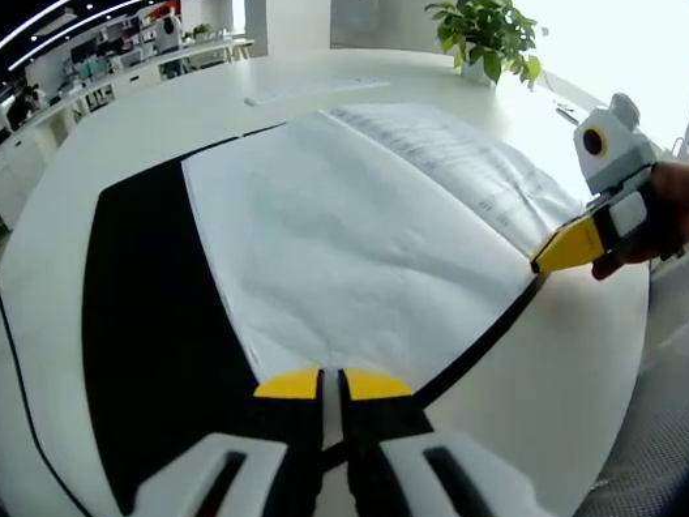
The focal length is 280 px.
farther target (the spot at pixel (287, 95), the spot at pixel (324, 321)): the spot at pixel (287, 95)
viewer distance to the spot at pixel (187, 166): 0.24 m
line length the spot at pixel (187, 166) to the spot at pixel (488, 102): 0.61 m
camera proximity the spot at pixel (488, 102) vs the spot at pixel (484, 340): the spot at pixel (484, 340)
estimated depth of the spot at pixel (159, 116): 0.37 m
measured depth of the spot at pixel (527, 84): 0.88 m
